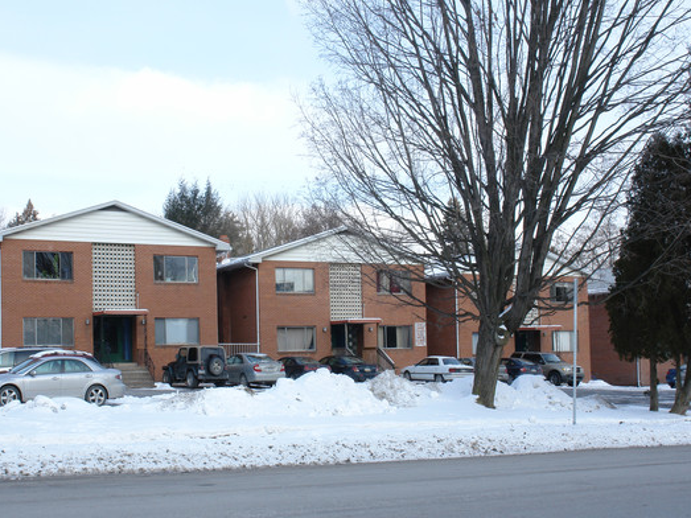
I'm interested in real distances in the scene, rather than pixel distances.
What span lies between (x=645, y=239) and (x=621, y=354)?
3.81 metres

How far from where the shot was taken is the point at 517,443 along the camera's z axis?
1607 cm

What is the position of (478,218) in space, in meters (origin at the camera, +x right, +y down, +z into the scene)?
(3.20, -0.96, 20.72)

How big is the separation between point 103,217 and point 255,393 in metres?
22.3

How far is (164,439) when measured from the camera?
15071 mm

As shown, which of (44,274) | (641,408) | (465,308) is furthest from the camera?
(465,308)

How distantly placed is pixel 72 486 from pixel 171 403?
922cm

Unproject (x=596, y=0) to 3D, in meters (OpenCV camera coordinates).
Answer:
(5.55, -5.71, 19.16)

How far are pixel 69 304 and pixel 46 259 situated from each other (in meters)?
2.26

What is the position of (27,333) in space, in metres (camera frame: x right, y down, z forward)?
(-14.10, 3.31, 38.40)

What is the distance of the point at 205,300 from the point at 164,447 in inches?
1131

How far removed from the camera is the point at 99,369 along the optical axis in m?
24.2

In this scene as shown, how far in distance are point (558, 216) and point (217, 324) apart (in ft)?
87.7

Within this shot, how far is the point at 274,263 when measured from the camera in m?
44.0

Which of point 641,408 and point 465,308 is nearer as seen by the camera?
point 641,408

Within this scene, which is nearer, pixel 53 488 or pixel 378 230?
pixel 53 488

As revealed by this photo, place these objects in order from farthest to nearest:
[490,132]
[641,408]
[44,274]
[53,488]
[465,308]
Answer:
1. [465,308]
2. [44,274]
3. [641,408]
4. [490,132]
5. [53,488]

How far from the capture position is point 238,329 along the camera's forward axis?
4592 cm

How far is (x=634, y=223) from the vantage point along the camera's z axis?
22.2 m

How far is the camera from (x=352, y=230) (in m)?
21.4

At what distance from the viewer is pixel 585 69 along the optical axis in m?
19.5

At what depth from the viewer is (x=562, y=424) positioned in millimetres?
18987
